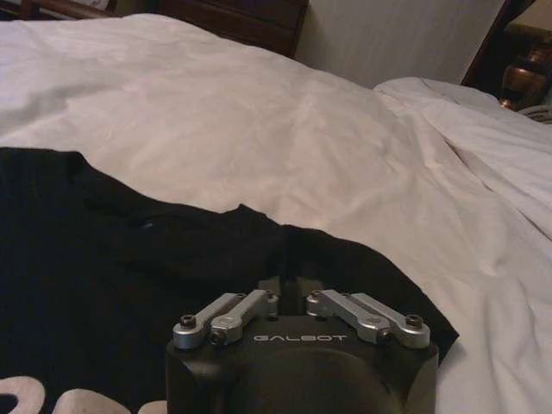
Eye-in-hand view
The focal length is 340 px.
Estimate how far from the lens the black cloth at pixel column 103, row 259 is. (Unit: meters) 0.233 m, roughly.
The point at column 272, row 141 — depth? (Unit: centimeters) Approximately 51.5 cm.
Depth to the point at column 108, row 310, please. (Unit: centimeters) Approximately 20.6 cm.
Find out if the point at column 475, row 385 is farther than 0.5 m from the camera no
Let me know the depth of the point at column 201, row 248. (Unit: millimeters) Around 254 mm.
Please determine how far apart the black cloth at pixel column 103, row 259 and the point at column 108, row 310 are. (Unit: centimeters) I'd say 4.2 cm.
